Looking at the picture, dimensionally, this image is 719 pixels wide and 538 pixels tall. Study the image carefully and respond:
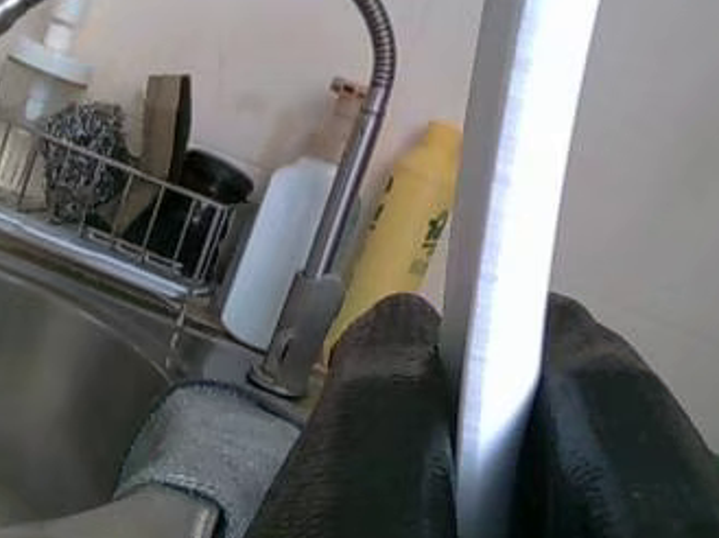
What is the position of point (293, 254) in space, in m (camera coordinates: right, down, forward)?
(-0.042, -0.010, 0.580)

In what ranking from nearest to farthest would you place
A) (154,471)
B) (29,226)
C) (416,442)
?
(416,442) → (154,471) → (29,226)

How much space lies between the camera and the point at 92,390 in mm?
536

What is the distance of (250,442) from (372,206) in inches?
9.17

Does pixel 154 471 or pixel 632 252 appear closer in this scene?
pixel 154 471

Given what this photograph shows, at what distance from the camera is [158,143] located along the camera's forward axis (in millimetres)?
568

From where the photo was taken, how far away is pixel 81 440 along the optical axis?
1.730ft

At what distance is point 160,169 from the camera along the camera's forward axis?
0.574m

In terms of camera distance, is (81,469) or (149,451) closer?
(149,451)

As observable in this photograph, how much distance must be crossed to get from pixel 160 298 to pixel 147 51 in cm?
18.7

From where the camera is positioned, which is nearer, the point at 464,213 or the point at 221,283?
the point at 464,213

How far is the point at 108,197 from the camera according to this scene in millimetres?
598

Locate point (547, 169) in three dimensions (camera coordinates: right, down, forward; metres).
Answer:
(0.015, -0.008, 0.070)

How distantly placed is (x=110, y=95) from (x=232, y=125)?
0.091 metres

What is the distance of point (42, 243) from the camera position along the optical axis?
23.08 inches

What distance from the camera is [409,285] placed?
0.603 meters

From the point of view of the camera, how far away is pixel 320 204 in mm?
578

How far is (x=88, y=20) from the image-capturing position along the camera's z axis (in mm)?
643

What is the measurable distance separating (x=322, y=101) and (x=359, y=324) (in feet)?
1.861

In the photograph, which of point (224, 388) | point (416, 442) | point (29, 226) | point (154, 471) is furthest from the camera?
point (29, 226)

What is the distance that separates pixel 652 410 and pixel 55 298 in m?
0.539

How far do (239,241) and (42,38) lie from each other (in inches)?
8.52

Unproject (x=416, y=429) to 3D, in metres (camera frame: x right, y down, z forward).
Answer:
(0.004, 0.012, 0.067)
